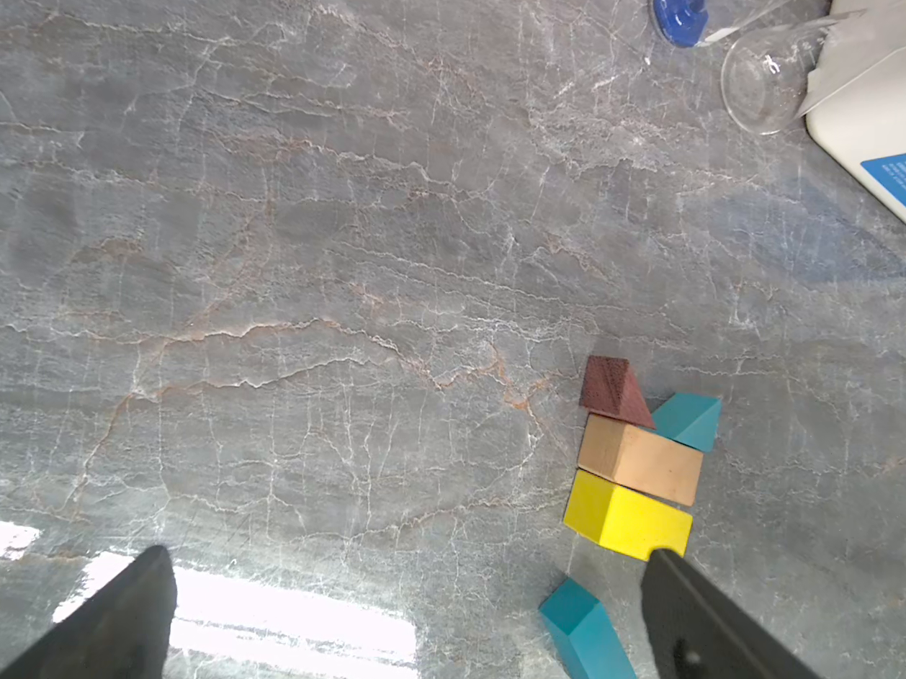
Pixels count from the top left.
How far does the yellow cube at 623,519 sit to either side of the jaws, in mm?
right by 112 millimeters
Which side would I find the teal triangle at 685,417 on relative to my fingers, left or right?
right
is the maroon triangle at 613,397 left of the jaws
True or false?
false
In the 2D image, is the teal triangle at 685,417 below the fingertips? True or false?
false
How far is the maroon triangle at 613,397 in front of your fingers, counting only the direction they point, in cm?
roughly 14.2 centimeters
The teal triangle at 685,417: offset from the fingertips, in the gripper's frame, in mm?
right by 161 millimeters; down by 91 millimeters; forward by 155 millimeters
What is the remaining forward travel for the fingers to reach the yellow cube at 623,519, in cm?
roughly 11.0 centimeters
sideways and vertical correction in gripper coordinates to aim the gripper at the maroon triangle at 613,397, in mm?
right by 110 millimeters; down by 67 millimeters
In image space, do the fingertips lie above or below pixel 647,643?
above
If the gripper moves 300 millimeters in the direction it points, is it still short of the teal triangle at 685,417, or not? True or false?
false
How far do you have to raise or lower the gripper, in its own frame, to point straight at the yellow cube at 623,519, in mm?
down by 116 millimeters
